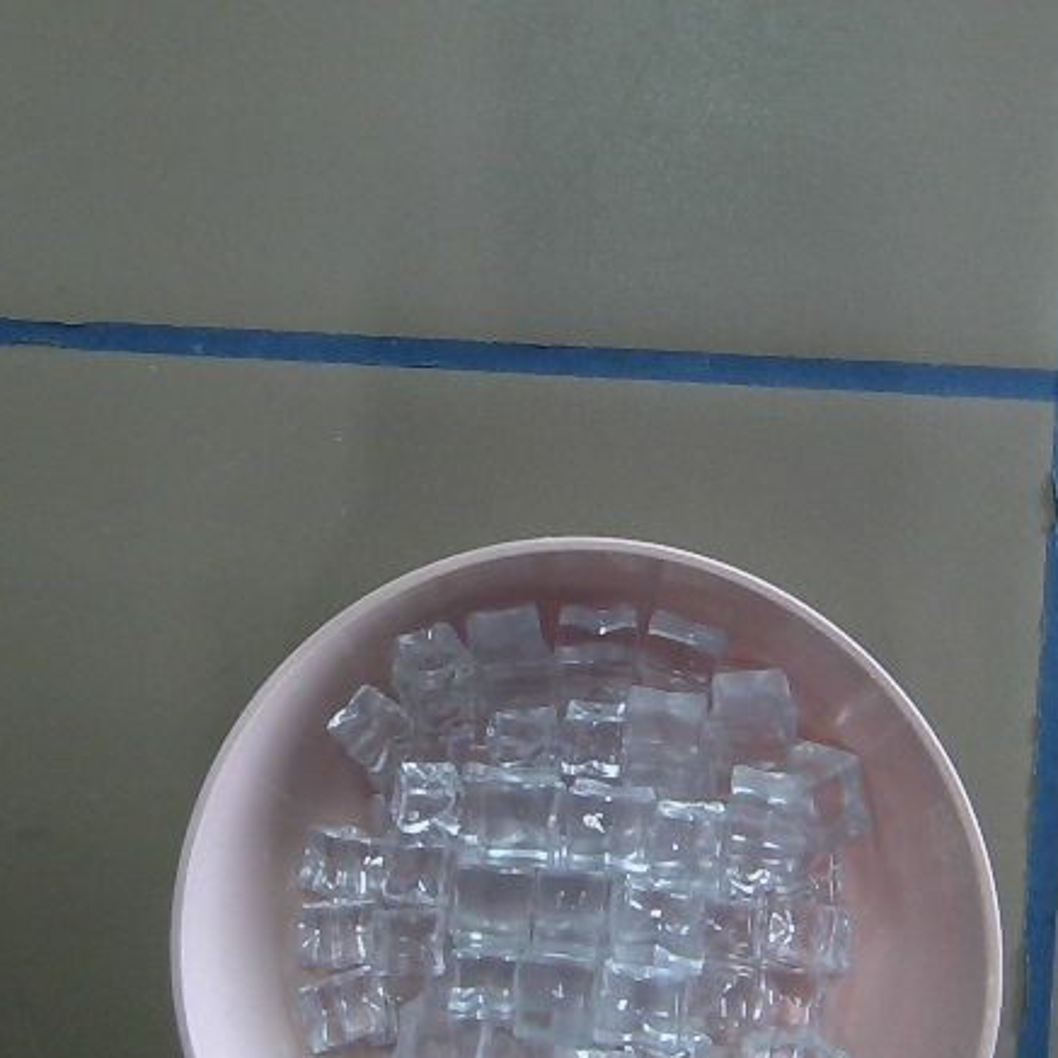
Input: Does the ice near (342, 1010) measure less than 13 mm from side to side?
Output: Nope
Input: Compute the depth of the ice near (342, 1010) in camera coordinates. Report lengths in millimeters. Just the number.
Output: 326
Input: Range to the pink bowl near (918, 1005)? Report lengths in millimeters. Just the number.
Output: 299
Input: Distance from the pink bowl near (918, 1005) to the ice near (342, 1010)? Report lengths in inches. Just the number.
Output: 6.4
